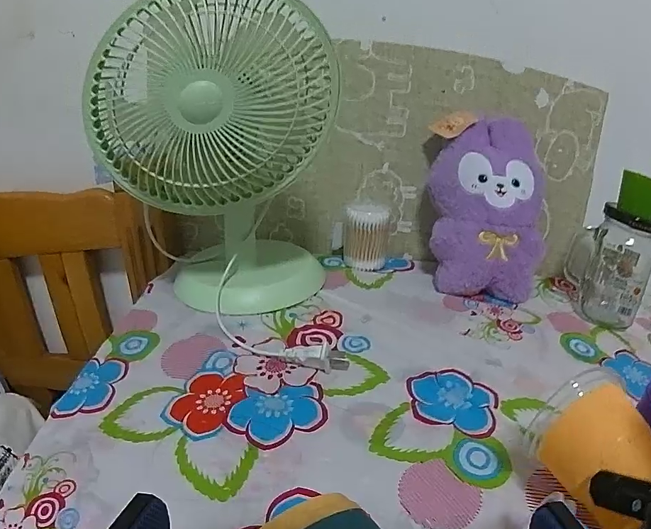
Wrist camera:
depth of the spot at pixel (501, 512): 22 cm
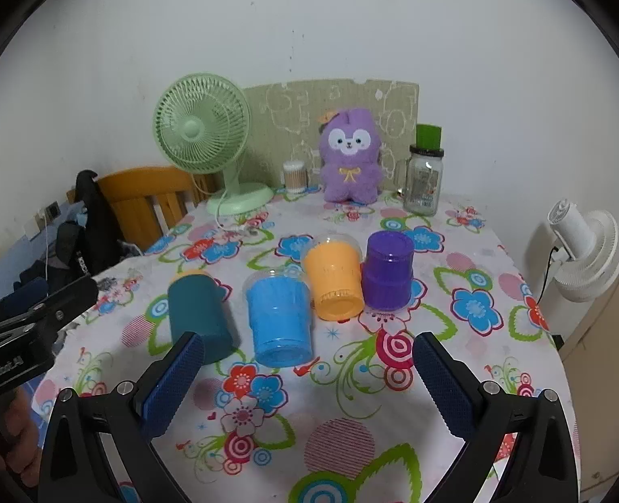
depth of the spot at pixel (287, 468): 14 cm
